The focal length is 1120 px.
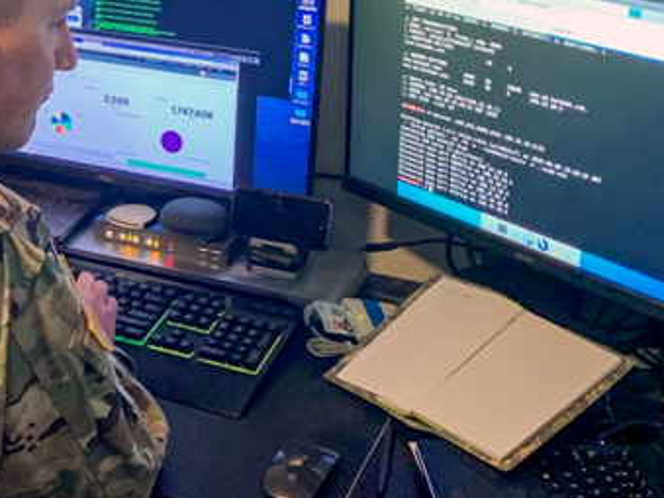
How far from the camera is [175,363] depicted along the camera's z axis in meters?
1.25

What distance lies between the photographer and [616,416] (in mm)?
1230

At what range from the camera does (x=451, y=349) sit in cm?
126

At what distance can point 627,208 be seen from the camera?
121 centimetres

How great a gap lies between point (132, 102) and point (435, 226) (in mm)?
437

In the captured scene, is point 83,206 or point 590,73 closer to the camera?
point 590,73

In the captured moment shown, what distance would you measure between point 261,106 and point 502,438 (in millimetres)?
550

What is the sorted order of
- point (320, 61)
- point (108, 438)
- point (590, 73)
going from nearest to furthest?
1. point (108, 438)
2. point (590, 73)
3. point (320, 61)

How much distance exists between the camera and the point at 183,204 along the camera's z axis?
1.48 m

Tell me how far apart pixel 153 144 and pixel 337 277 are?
0.31m

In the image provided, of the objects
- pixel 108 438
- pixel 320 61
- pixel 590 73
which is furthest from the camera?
pixel 320 61

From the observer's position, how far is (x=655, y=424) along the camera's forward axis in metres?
1.21

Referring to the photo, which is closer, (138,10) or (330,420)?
(330,420)

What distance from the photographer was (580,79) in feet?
3.93

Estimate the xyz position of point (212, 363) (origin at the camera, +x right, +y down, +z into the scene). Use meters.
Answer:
(-0.13, 0.13, 1.26)

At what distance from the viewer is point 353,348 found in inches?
51.3

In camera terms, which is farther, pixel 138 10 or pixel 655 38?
pixel 138 10

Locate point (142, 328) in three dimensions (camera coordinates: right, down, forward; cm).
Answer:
(-22, 9, 130)

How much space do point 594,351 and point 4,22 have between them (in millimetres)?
704

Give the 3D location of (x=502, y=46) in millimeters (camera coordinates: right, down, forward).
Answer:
(187, -224, 1244)

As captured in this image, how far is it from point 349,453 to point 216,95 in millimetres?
521

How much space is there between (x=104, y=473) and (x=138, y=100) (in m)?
0.62

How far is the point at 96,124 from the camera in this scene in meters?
1.51
